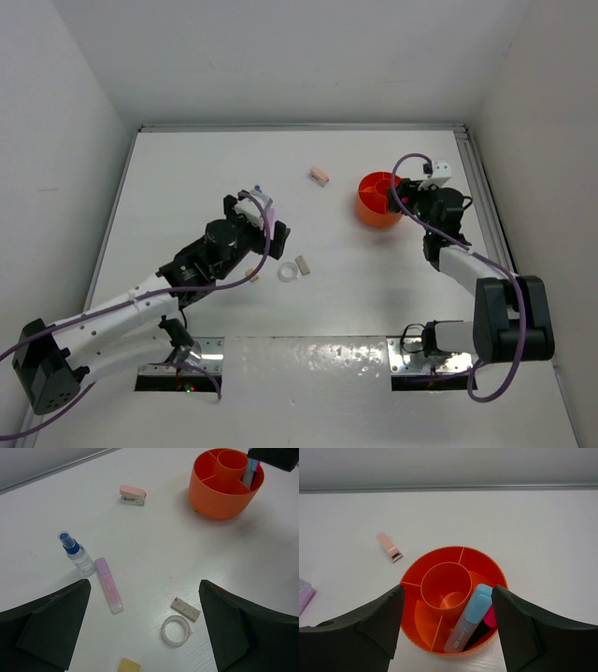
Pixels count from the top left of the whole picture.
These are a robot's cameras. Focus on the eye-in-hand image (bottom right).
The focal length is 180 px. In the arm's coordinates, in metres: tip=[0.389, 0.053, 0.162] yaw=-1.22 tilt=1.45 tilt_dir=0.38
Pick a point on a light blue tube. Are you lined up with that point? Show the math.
Light blue tube: pixel (469, 623)
Where the gripper would land if lowered vertically: (461, 618)
Offset right in the picture ~ 0.009 m
Offset up in the picture ~ -0.007 m
Picture right, in the arm's axes = (cos(yaw), sin(yaw)) = (cos(-1.22), sin(-1.22)) = (0.344, -0.939)
Picture up, in the arm's axes = (-sin(yaw), cos(yaw)) = (0.939, 0.344)
Move = offset right * picture right + offset up * picture up = 0.009 * (0.344, -0.939) + (-0.007) * (0.939, 0.344) = (-0.003, -0.011) m
New position = tip + move = (0.389, 0.053) + (-0.003, -0.011) = (0.386, 0.042) m
Distance to move = sqrt((-0.003)**2 + (-0.011)**2) = 0.011 m
Lined up (within 0.02 m)? 0.011 < 0.02, so yes
